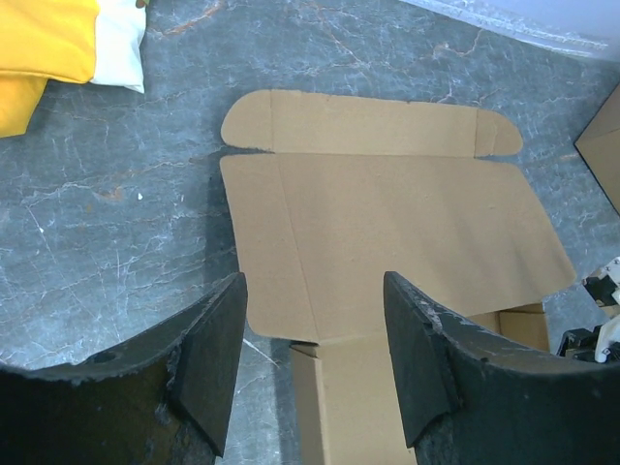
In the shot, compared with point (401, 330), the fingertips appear higher.
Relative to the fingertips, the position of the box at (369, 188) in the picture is higher.
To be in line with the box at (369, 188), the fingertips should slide 5.7 cm to the right.
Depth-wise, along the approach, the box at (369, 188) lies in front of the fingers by 19.2 cm.
